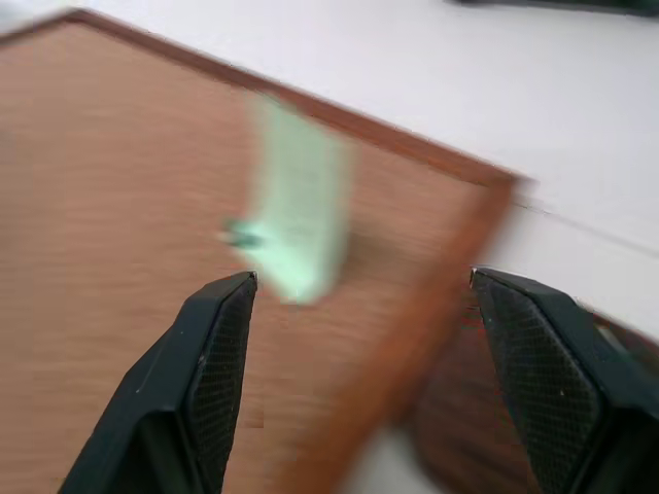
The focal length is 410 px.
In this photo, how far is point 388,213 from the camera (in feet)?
0.630

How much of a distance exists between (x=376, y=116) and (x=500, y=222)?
0.374 feet

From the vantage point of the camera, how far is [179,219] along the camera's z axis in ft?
0.625

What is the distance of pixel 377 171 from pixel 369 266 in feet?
0.206

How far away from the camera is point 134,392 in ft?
0.199

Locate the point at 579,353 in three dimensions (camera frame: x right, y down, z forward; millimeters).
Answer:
(41, 17, 64)

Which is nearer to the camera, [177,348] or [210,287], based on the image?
[177,348]

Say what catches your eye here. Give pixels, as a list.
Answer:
- blurred note (300, 210)

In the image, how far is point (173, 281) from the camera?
0.168 m

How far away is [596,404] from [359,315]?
10.3cm

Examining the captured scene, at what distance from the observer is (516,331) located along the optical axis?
0.269ft

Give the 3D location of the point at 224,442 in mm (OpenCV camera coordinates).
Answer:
(-18, 36, 74)

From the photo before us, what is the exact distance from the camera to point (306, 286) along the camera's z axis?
0.166 metres

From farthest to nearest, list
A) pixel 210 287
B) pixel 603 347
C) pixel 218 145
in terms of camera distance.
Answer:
pixel 218 145
pixel 210 287
pixel 603 347

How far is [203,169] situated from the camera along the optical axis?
0.213 m

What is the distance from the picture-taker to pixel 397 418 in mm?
134

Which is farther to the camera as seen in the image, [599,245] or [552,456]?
[599,245]
